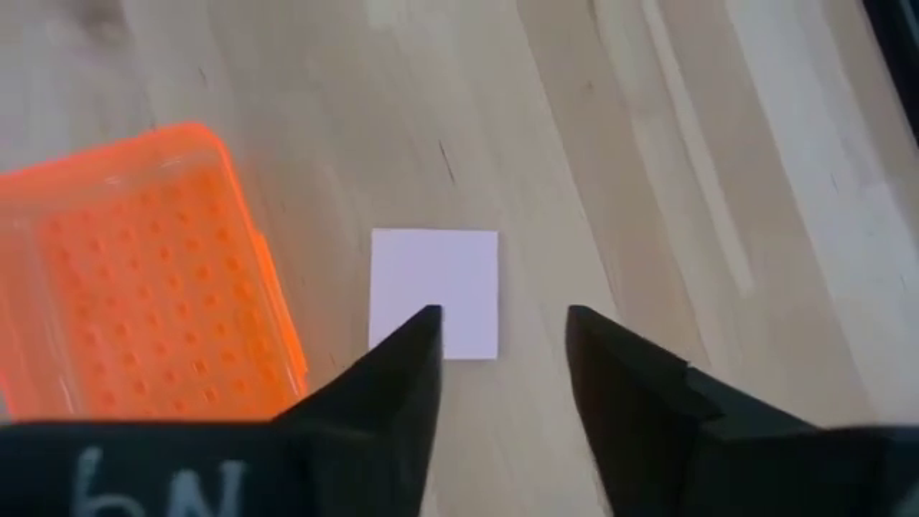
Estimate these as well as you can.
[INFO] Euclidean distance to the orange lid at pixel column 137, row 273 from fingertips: 9.7 inches
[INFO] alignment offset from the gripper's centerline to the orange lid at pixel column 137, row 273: 7.6 inches to the left, 1.7 inches down
